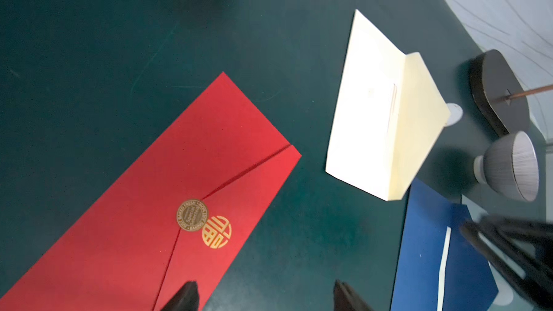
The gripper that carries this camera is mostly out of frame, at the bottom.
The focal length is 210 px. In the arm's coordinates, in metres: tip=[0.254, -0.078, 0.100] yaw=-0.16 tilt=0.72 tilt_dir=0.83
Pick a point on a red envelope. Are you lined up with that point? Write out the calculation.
Red envelope: pixel (118, 265)
Where the gripper would land if lowered vertically: (221, 252)
Offset right in the image ≈ -0.074 m
Offset up in the image ≈ -0.002 m
Image right, in the arm's axes = (cos(yaw), sin(yaw)) = (cos(-0.16), sin(-0.16)) = (0.987, -0.159)
Image up, in the arm's axes = (-sin(yaw), cos(yaw)) = (0.159, 0.987)
Move = offset right × image right + offset up × image up = -0.074 × (0.987, -0.159) + (-0.002) × (0.159, 0.987) = (-0.073, 0.010) m
Goal = tip + move = (0.254, -0.078) + (-0.073, 0.010) = (0.181, -0.068) m
Distance to move = √((-0.073)² + 0.010²) = 0.074 m
Lined up (within 0.02 m)? 0.074 ≥ 0.02, so no
